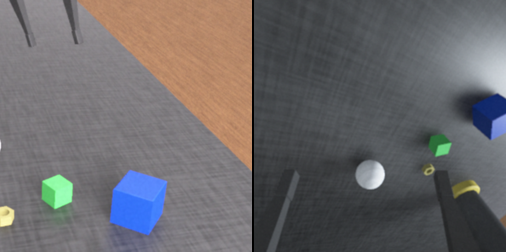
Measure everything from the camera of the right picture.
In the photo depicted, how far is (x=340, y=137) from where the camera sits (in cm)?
26.0

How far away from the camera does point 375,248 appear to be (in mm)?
517

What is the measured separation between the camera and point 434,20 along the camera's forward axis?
210mm

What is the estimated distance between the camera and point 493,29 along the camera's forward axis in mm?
238

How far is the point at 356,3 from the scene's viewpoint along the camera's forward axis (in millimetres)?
181

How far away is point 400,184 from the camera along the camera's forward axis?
36.9 cm

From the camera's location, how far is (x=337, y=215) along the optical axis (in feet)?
1.20

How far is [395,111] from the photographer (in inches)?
10.36
